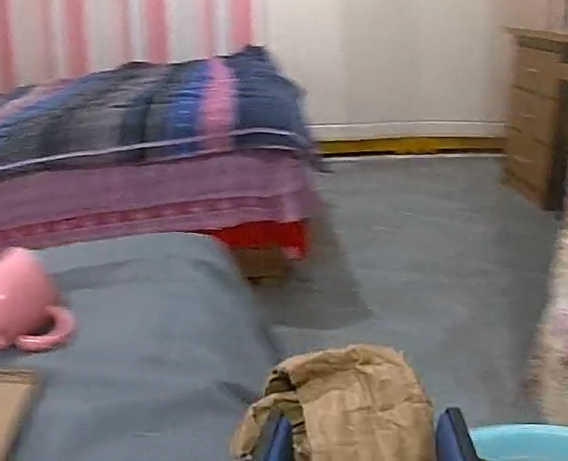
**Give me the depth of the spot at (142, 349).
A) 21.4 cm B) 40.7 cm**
B) 40.7 cm

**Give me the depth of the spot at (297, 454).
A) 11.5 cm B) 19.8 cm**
A) 11.5 cm

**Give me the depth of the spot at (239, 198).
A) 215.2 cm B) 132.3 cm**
B) 132.3 cm

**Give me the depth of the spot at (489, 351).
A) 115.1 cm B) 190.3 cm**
A) 115.1 cm

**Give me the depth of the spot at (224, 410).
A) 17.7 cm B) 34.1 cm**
B) 34.1 cm

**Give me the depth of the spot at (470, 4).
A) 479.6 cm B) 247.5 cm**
B) 247.5 cm

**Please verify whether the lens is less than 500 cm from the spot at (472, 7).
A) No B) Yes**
B) Yes

